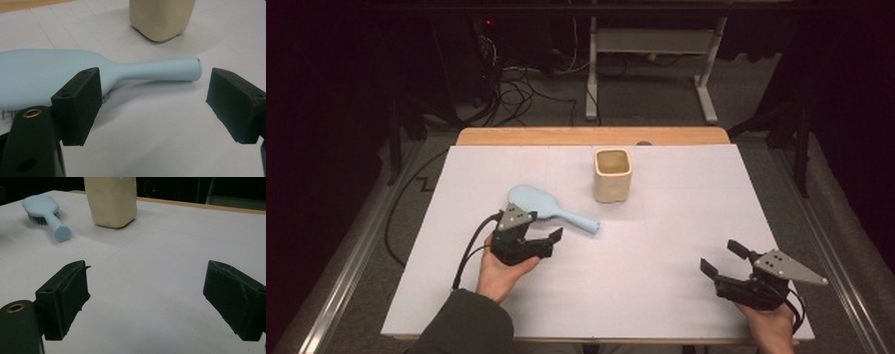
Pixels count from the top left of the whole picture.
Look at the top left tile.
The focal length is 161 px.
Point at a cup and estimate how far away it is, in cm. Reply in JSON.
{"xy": [162, 17], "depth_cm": 21.6}
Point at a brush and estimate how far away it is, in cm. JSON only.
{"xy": [64, 72], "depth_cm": 14.7}
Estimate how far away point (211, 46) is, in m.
0.270
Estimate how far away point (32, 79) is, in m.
0.135
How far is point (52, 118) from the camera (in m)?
0.070
